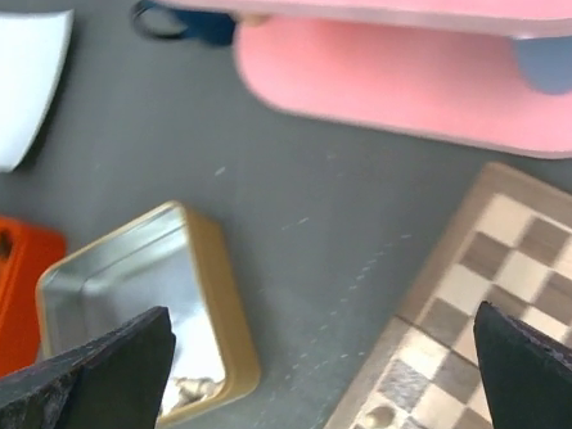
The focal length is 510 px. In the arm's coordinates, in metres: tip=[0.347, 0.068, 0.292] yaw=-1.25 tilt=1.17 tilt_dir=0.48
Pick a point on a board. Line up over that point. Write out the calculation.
Board: at (544, 283)
Going straight down, the gripper lands at: (440, 358)
Offset right in the picture ≈ 0.077 m
Offset up in the picture ≈ 0.052 m
Picture right, in the arm's axes = (cos(yaw), sin(yaw)) = (cos(-1.25), sin(-1.25)) = (0.315, -0.949)
Picture up, in the arm's axes = (-sin(yaw), cos(yaw)) = (0.949, 0.315)
Move = offset right × picture right + offset up × picture up = 0.077 × (0.315, -0.949) + 0.052 × (0.949, 0.315) = (0.074, -0.057) m
Target = tip + move = (0.347, 0.068) + (0.074, -0.057) = (0.421, 0.011) m
Distance to move = √(0.074² + (-0.057)²) = 0.093 m
Lined up before moving (within 0.02 m)? 0.093 ≥ 0.02, so no
